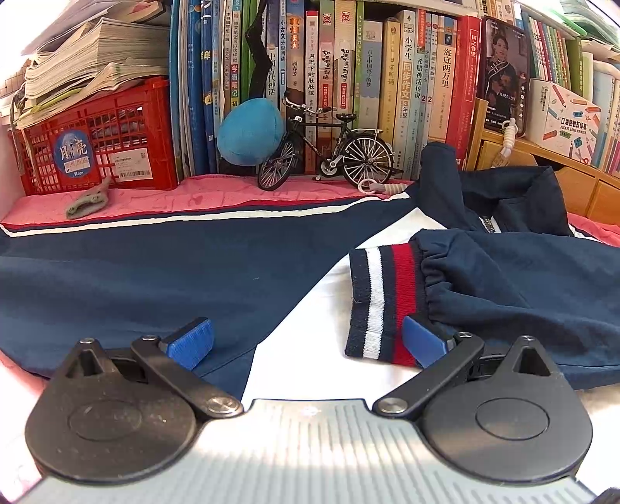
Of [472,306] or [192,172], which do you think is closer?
[472,306]

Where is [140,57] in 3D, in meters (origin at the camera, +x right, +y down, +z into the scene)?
(-0.192, -0.220, 0.232)

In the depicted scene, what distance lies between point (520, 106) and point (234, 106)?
1.190 ft

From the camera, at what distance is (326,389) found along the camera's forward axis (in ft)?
0.388

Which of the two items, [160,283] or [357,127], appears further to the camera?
[357,127]

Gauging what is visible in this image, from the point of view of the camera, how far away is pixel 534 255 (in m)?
0.165

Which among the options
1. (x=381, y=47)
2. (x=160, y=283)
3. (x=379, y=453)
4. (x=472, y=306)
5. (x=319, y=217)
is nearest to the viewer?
(x=379, y=453)

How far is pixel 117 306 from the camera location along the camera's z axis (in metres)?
0.145

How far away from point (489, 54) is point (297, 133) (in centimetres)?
27.3

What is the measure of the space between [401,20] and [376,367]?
13.89 inches

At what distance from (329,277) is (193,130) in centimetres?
24.8

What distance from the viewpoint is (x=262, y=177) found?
0.315 metres

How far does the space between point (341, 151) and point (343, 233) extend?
13.8cm

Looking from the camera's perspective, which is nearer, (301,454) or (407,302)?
(301,454)

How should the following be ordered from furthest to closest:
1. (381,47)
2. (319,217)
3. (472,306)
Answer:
(381,47), (319,217), (472,306)

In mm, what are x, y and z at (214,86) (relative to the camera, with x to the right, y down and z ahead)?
(-105, -182, 270)

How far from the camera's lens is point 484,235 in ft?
0.576

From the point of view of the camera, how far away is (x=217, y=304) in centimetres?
15.1

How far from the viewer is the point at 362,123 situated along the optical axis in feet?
1.086

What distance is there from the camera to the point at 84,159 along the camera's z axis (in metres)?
0.305

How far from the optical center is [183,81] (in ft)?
0.859

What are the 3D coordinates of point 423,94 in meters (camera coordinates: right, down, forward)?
(0.137, -0.189, 0.293)

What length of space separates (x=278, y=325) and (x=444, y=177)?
0.193 m
